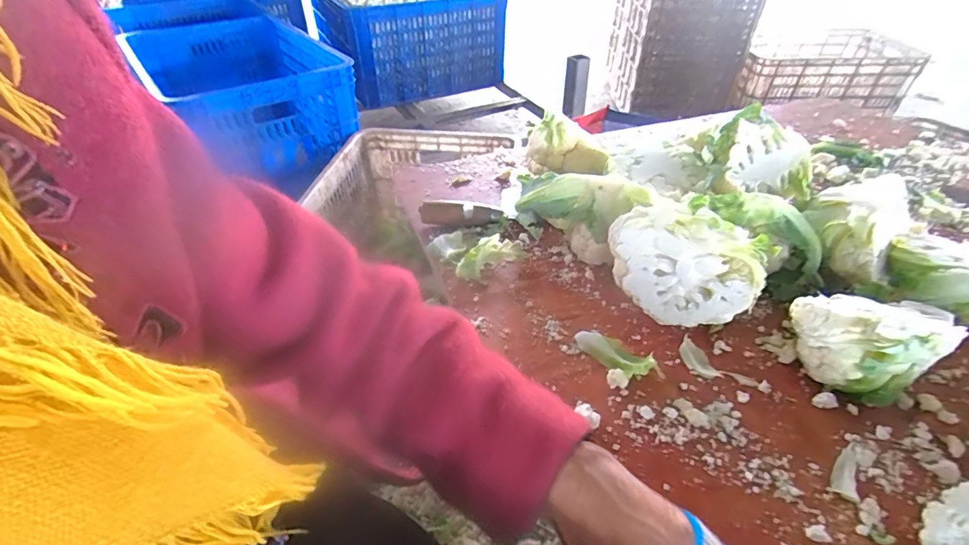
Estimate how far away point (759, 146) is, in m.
0.49
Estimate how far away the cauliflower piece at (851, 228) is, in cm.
46.4
